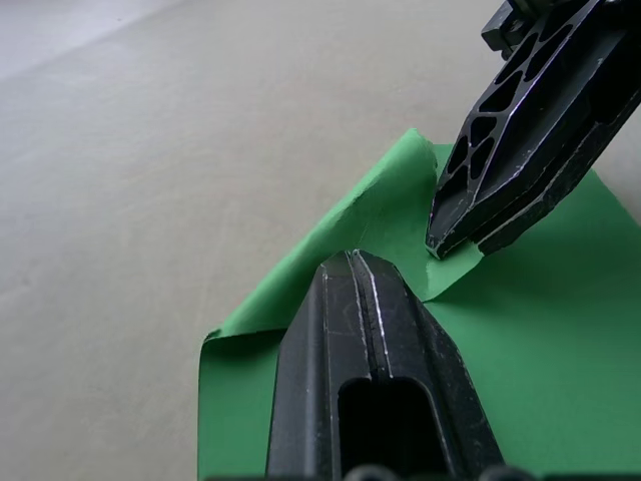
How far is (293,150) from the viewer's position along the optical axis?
14.0 centimetres

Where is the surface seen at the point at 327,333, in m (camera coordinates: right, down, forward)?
(0.001, 0.015, 0.062)

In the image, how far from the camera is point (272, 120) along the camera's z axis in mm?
151

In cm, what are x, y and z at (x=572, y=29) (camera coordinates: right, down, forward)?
(5.9, -4.9, 9.1)

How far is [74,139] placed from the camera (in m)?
0.13

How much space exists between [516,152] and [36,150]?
0.481 ft

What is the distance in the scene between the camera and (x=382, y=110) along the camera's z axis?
0.16m

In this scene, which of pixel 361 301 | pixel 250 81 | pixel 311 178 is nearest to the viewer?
pixel 361 301

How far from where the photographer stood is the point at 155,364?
8.6cm

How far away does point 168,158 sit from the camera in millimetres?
133

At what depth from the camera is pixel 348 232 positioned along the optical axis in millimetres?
109

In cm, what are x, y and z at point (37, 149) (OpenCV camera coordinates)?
(-9.4, -3.0, 13.0)

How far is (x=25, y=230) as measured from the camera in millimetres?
108

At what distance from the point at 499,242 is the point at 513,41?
6.4 cm

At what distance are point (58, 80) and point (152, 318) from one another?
121 millimetres

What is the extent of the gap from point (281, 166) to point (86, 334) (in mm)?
76

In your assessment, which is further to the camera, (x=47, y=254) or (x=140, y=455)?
(x=47, y=254)

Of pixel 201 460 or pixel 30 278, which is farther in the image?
pixel 30 278

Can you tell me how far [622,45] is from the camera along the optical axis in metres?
0.09

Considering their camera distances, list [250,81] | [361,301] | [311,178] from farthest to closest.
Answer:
[250,81] > [311,178] > [361,301]

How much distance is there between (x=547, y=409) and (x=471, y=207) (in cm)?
4.9
